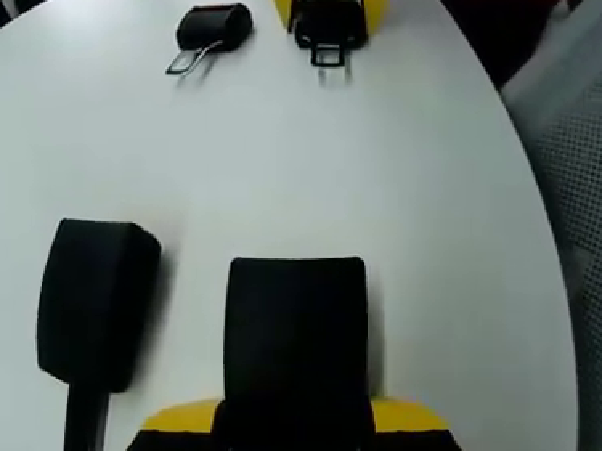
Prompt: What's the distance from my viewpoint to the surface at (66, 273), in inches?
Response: 5 inches

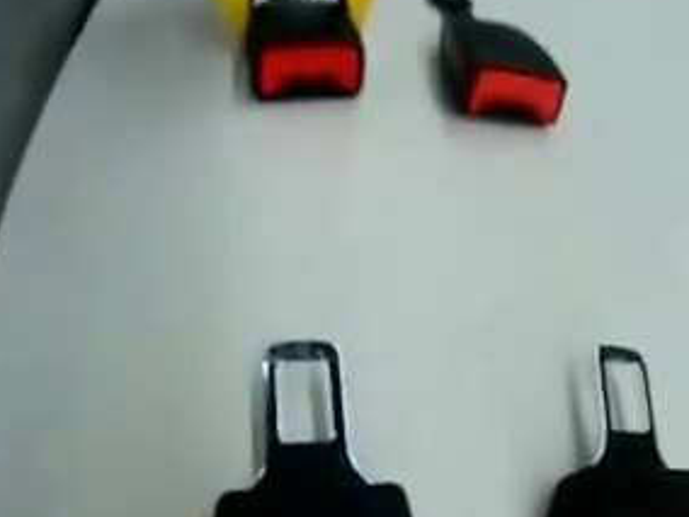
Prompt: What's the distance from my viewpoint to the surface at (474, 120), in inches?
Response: 9 inches

